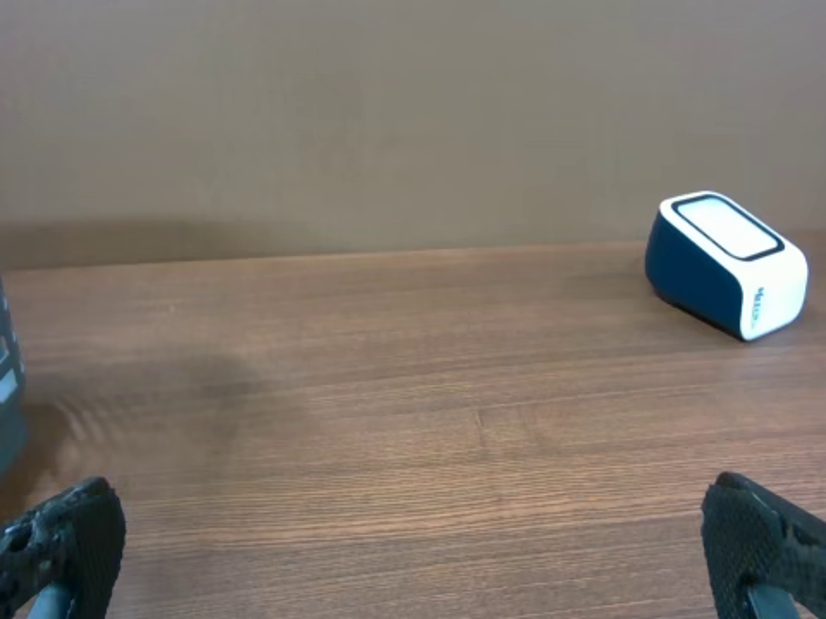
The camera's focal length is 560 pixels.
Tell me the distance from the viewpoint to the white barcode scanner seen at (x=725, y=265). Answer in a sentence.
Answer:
The distance between the lens and the white barcode scanner seen at (x=725, y=265) is 450 mm.
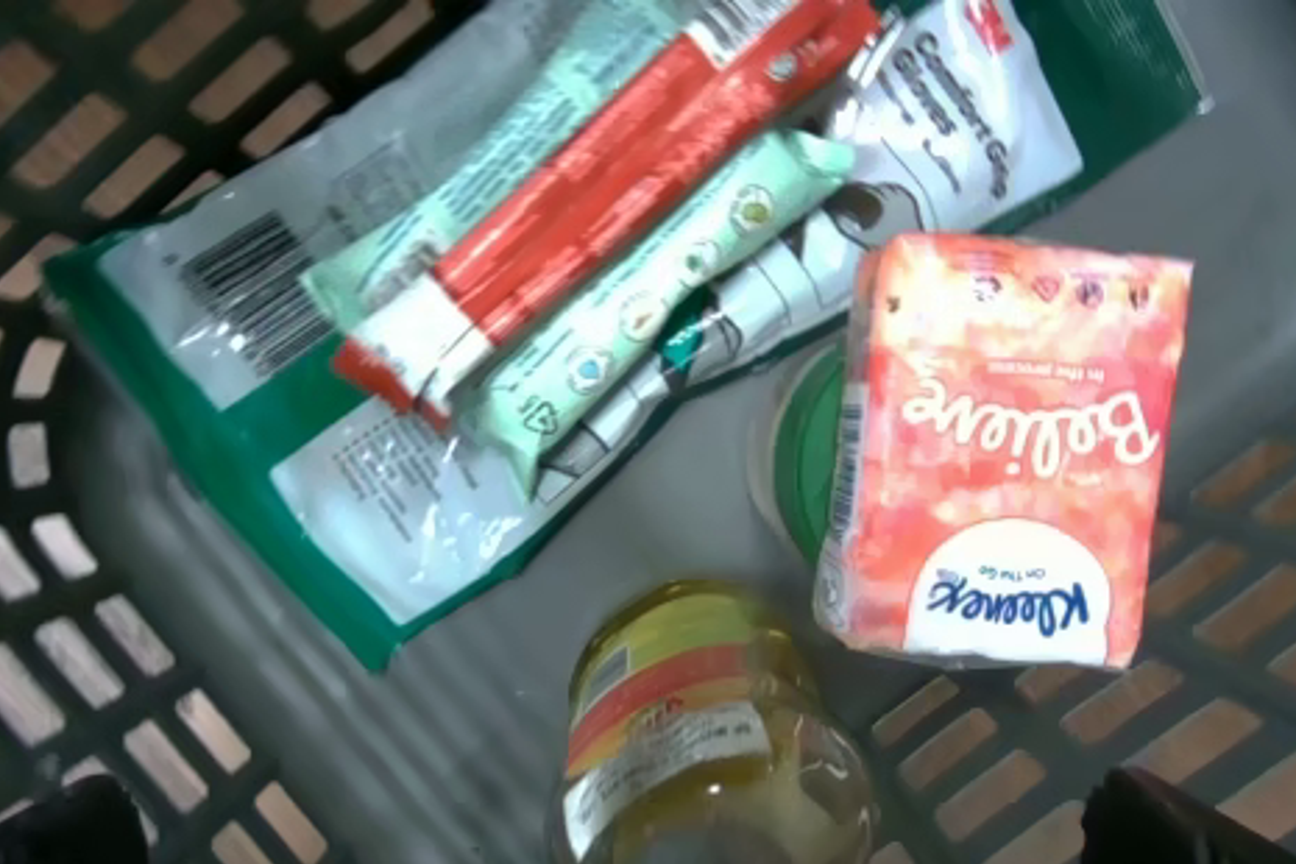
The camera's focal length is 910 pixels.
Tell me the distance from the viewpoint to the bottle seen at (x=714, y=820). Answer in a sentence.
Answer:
The distance between the lens and the bottle seen at (x=714, y=820) is 132 mm.
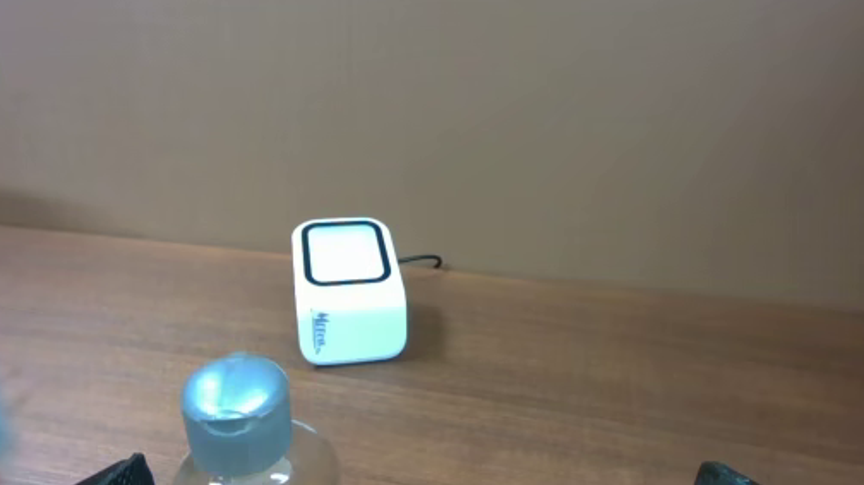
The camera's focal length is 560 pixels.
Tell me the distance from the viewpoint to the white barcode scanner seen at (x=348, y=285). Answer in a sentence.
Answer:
The distance between the lens and the white barcode scanner seen at (x=348, y=285) is 465 mm.
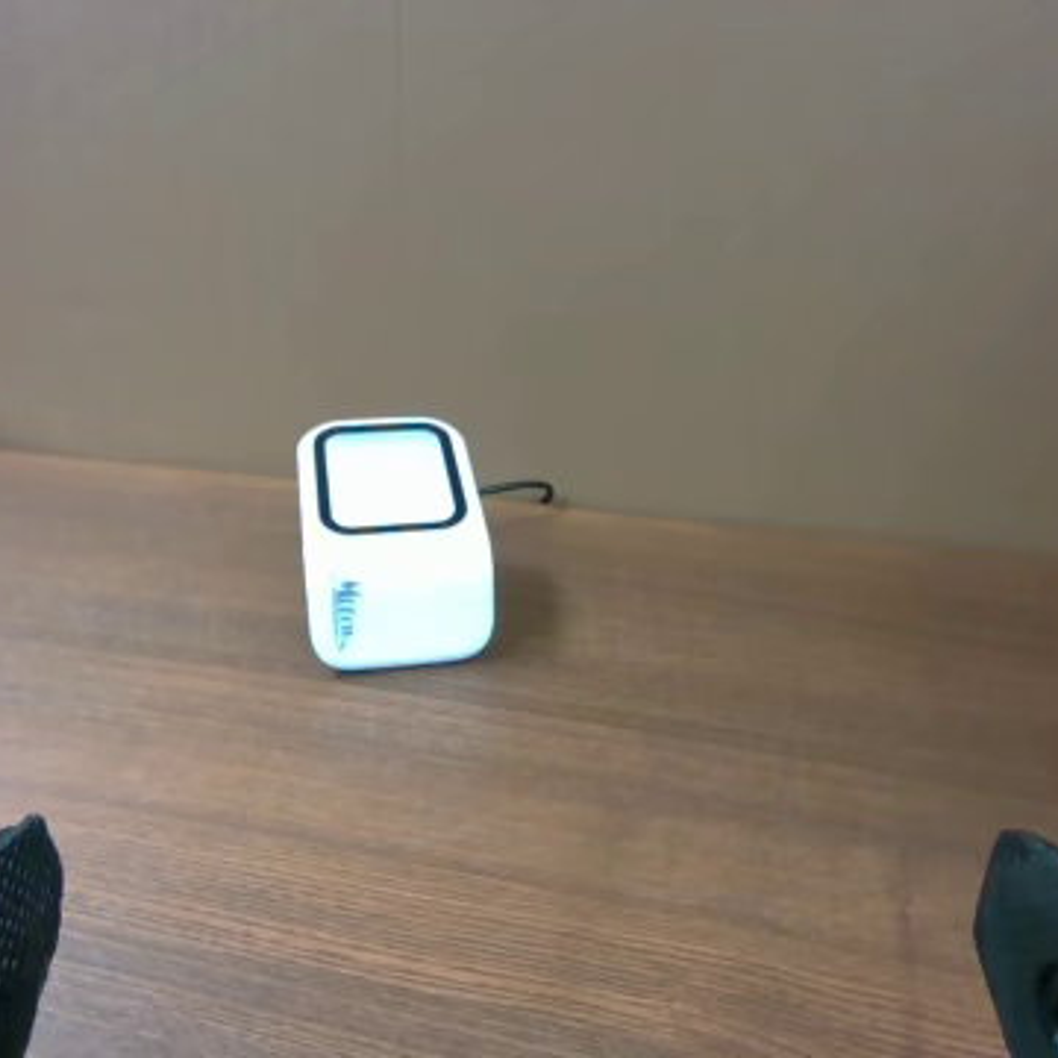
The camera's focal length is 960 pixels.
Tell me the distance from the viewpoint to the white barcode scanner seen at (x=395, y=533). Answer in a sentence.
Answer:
The distance between the lens and the white barcode scanner seen at (x=395, y=533) is 465 mm.
